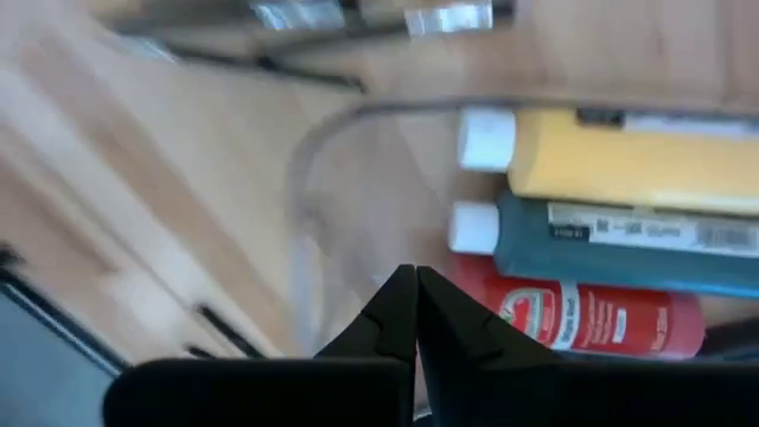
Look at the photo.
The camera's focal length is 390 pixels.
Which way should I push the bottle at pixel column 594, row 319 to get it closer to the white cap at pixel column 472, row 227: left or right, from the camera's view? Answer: left
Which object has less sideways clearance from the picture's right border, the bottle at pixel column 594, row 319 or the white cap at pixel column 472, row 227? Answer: the bottle
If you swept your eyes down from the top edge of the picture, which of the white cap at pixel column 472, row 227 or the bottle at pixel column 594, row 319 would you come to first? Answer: the white cap
